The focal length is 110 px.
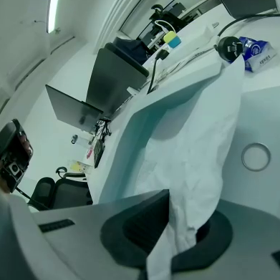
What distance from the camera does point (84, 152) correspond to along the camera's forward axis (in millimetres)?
2807

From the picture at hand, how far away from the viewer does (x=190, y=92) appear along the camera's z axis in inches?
4.72

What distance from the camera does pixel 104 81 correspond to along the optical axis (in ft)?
1.784

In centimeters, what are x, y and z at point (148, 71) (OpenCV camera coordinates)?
(2.7, -32.7, 46.5)

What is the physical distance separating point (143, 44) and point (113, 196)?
1.363m

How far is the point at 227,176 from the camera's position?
84 mm

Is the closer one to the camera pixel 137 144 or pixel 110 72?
pixel 137 144

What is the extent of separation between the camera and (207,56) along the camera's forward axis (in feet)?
0.600

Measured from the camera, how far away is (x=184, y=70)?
24.7 cm

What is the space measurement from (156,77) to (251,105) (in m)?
0.355

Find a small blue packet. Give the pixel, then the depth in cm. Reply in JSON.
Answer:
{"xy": [255, 53], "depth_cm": 6.8}

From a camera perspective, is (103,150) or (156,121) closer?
(156,121)

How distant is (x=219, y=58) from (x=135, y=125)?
0.237m

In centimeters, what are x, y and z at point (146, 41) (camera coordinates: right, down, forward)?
(1.7, -295.9, 261.9)

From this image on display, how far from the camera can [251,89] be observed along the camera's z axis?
82 mm

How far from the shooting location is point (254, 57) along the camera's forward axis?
0.069 metres

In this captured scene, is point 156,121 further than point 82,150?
No

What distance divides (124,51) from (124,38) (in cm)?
291.6
